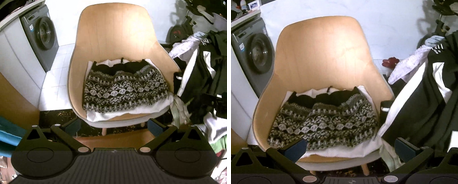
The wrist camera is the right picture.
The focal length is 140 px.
**Question:** how far away is the folded white cloth at column 346, row 151 from the camera in this shot
(Unit: cm) Answer in JSON.
**Answer:** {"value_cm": 45.1}

**Question:** Could you estimate how far the tan shell chair at column 322, row 51 is from the camera? (Unit: cm) Answer in JSON.
**Answer:** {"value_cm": 62.9}

**Question:** Tell me the distance from the viewpoint to the folded black-and-white patterned garment at column 324, row 123. (Unit: cm) Answer in JSON.
**Answer:** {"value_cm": 49.6}

**Question:** Is it the case that the spot at pixel column 373, row 145 lies farther from the camera than the grey washing machine at column 253, row 55? Answer in JSON.
**Answer:** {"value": false}

**Question:** Checking: how far is the spot at pixel column 277, row 34 from my camera right now? (Unit: cm) Answer in JSON.
**Answer:** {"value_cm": 152.4}

**Question:** The spot at pixel column 279, row 6 — depth? (Unit: cm) Answer in JSON.
**Answer:** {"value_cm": 129.8}

